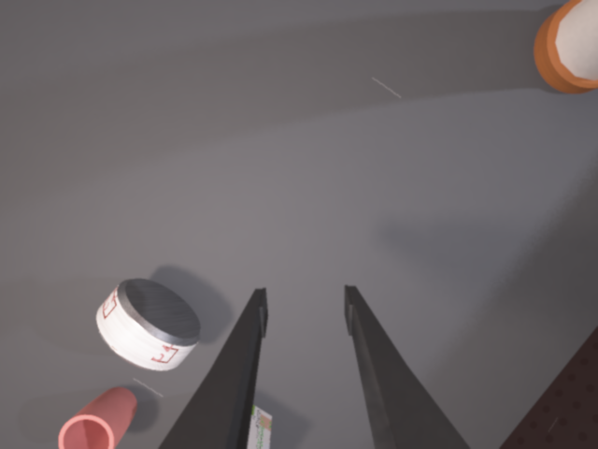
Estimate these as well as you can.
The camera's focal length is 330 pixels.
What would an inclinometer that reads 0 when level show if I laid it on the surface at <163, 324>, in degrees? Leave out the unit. 90
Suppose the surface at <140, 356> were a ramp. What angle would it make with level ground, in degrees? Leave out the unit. 19
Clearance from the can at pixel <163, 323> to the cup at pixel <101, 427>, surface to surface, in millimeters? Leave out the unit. 70
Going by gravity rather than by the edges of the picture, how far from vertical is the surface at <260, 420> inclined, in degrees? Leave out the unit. 0
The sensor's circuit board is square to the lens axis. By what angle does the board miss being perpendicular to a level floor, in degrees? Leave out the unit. 87
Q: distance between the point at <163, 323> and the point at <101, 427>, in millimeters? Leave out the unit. 156
